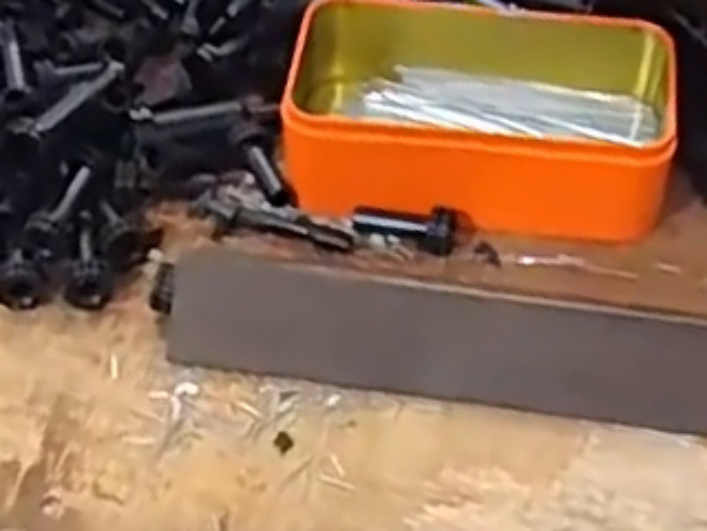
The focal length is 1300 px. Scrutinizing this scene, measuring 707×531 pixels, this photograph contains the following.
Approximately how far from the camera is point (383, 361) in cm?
44.7

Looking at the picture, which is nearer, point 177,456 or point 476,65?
point 177,456

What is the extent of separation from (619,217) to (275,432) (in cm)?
15.1

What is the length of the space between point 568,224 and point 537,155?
2.9cm

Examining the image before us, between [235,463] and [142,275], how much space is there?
0.089 meters

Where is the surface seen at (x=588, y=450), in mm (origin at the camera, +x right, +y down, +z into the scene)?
(79, 62, 432)

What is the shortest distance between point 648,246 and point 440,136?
0.088 meters

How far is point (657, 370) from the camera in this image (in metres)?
0.432

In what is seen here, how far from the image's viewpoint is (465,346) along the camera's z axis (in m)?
0.441

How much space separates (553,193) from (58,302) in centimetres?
18.5

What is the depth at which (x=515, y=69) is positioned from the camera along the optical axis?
52.2cm

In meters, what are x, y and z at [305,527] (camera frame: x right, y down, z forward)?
(-0.015, 0.084, 0.415)

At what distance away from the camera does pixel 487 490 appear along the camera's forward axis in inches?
16.67

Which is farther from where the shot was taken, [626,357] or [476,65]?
[476,65]

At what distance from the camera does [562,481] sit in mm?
425

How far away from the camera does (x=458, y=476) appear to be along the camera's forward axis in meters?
0.426

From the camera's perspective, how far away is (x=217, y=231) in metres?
0.492

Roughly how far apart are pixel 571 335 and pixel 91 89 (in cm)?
21.2

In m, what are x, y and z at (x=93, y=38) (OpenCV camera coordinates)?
(-0.108, -0.095, 0.548)

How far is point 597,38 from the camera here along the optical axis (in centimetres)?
50.7

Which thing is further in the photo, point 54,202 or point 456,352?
point 54,202
